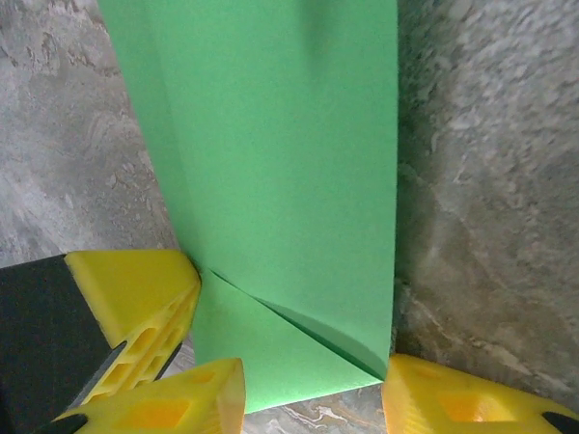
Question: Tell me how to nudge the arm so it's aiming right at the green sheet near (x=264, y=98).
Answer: 1.2 cm left and 6.2 cm up

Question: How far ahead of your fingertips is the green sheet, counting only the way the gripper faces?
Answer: around 2.5 cm

